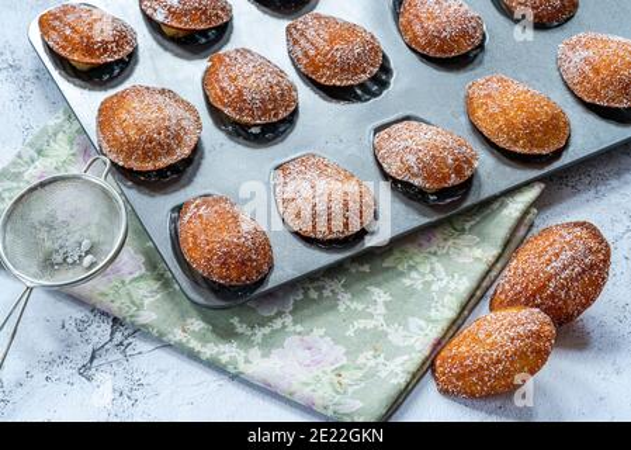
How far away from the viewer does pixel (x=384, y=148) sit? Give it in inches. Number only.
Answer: 33.2
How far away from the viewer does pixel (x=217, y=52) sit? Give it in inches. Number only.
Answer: 34.6
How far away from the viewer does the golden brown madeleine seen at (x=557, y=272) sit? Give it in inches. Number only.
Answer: 31.4
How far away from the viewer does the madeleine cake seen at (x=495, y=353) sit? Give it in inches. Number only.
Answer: 30.3
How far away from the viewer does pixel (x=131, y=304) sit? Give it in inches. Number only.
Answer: 32.0
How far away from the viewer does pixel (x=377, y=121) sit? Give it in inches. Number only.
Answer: 34.0
